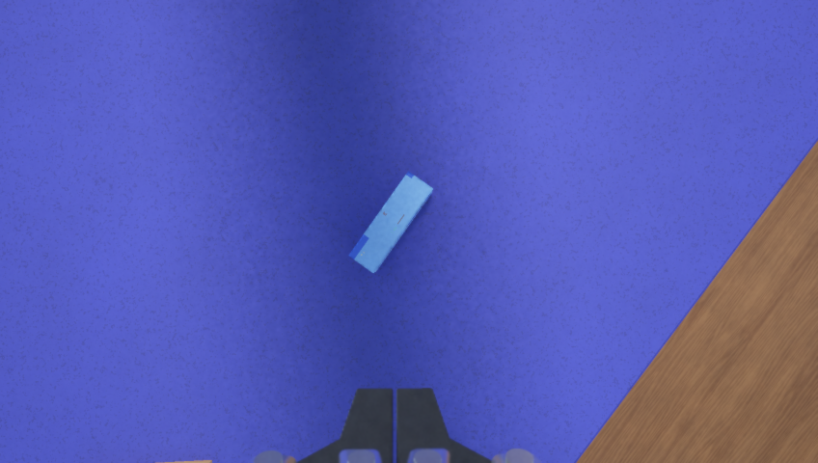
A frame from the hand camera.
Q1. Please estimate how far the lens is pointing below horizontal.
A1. 88°.

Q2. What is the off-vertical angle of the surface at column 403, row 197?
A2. 90°.

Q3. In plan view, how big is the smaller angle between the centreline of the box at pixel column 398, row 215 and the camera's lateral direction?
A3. 55°.

